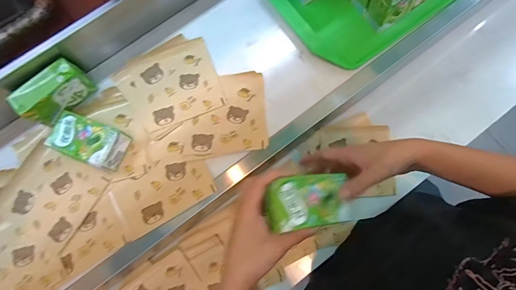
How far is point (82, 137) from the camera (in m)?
0.520
